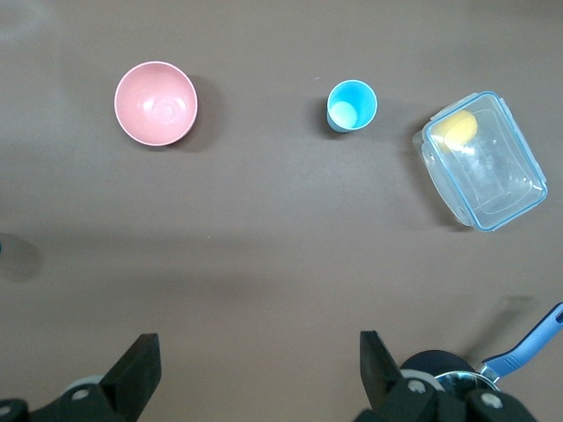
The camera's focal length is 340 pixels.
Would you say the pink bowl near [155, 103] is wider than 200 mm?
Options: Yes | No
No
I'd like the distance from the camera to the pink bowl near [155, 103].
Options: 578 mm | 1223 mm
578 mm
